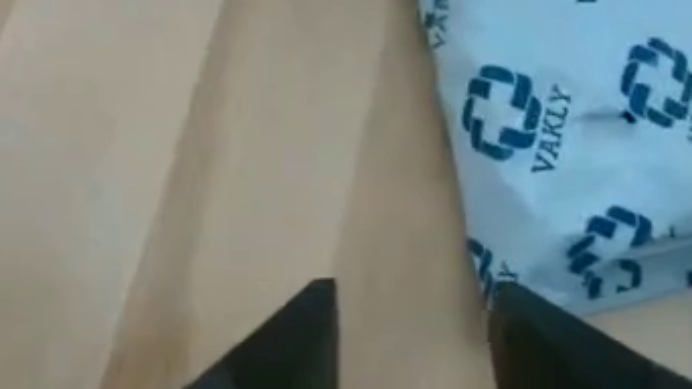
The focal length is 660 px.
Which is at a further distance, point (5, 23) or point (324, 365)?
point (5, 23)

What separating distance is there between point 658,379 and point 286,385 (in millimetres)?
40

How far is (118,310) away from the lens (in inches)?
5.74

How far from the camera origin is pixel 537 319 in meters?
0.088

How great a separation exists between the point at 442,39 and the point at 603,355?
0.389 feet

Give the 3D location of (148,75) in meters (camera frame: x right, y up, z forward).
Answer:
(-0.047, 0.028, 0.157)

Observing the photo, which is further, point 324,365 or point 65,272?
point 65,272

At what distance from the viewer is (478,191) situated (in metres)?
0.175

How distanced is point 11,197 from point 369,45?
10.2 centimetres

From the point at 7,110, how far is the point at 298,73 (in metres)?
0.071

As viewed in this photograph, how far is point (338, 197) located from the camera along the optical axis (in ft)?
0.581

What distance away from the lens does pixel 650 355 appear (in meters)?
0.219

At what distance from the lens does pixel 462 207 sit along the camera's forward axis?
196 mm

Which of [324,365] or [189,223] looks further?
[189,223]

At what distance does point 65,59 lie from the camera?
0.488 feet

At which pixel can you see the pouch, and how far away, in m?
[593,47], 0.179 m

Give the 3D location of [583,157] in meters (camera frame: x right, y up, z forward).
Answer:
(0.064, 0.010, 0.174)

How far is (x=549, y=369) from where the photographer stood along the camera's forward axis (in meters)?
0.080
